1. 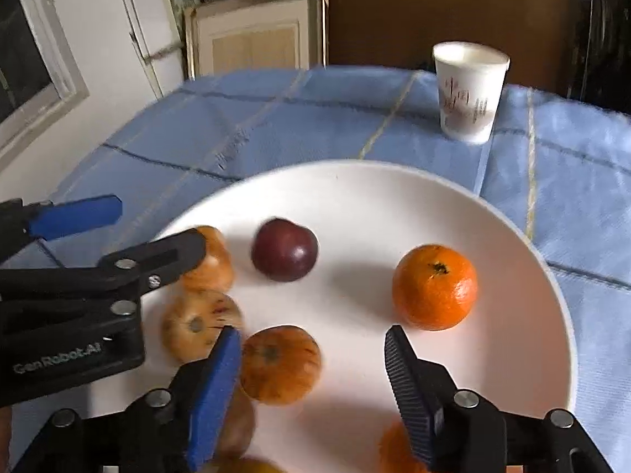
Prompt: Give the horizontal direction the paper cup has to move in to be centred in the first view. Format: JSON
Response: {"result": "left"}

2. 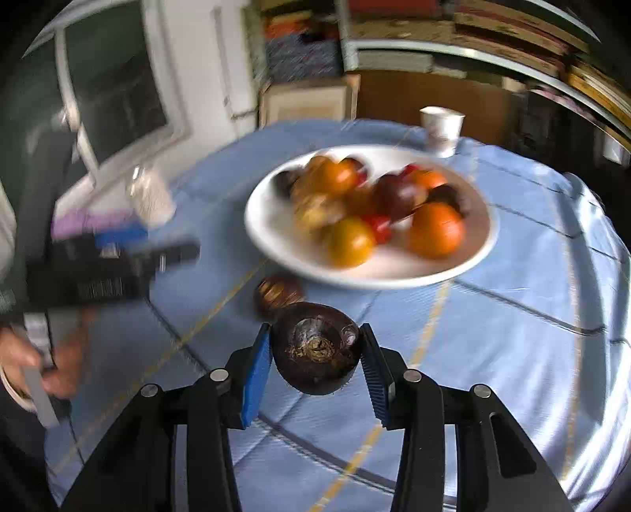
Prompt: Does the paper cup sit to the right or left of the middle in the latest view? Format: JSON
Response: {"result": "right"}

